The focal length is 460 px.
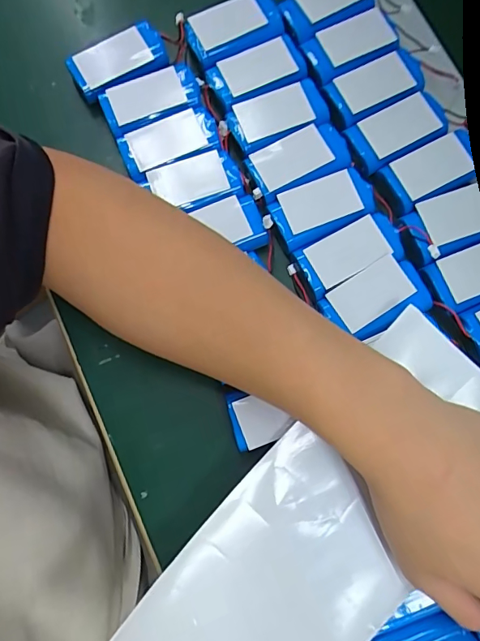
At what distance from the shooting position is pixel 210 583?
26.2 cm

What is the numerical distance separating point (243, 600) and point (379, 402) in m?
0.14

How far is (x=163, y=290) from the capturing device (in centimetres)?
23.5

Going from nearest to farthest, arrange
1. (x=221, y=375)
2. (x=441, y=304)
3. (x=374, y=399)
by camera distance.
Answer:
(x=374, y=399), (x=221, y=375), (x=441, y=304)

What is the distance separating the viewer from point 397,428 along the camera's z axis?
219 millimetres

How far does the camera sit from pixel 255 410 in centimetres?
27.9

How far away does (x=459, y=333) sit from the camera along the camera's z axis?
0.950 ft

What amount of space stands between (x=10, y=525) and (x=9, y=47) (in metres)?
0.71

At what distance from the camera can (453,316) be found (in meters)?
0.29

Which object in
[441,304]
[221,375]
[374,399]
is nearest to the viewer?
[374,399]

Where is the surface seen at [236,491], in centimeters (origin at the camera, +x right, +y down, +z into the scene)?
(-0.2, 9.9, 26.5)

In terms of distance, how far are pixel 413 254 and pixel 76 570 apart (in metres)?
0.33

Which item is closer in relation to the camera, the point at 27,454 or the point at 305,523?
the point at 305,523

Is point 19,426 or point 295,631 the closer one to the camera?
point 295,631

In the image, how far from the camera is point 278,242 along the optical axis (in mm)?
307

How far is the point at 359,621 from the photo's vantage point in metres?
0.26

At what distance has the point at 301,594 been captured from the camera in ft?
0.86

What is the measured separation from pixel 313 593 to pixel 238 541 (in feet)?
0.17

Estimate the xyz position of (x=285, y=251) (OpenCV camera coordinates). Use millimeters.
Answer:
(31, -47, 309)

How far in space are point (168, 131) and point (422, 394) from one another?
234mm

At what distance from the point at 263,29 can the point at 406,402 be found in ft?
0.89

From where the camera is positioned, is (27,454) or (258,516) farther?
(27,454)

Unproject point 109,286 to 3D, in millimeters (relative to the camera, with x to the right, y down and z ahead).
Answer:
(-71, -19, 248)
